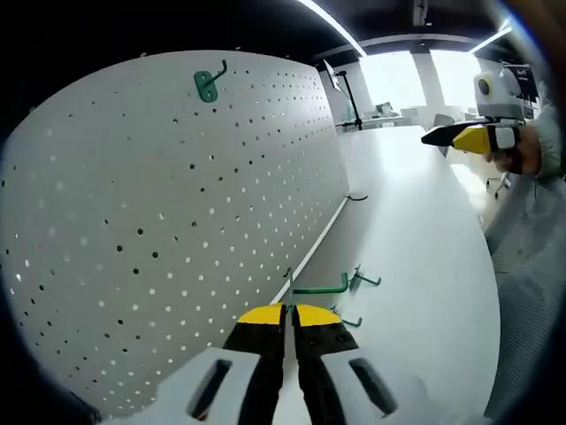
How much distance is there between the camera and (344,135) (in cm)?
161.9

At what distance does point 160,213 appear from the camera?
0.142 metres

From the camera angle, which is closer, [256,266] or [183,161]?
[183,161]

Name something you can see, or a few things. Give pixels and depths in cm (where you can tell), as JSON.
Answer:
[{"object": "white pegboard", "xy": [159, 221], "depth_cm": 14.2}, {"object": "green hook", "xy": [319, 290]}]

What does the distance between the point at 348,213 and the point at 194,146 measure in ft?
1.230

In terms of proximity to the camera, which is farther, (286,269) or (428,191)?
(428,191)

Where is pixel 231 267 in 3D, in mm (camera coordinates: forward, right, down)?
(210, -65, 61)

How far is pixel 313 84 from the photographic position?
1.142 ft

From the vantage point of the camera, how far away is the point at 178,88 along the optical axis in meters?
0.135

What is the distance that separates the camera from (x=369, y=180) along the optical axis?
57.2 cm

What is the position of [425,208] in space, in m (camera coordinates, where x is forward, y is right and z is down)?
(0.344, 0.320, -0.018)

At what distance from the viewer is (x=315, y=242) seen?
36.8cm

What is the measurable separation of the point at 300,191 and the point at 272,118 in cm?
13.1

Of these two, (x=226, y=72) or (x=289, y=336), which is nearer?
(x=226, y=72)

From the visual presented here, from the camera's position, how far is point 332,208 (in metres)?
0.429

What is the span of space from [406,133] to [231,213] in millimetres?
1461

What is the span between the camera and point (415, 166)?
1.822 ft

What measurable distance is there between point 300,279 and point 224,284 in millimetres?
147
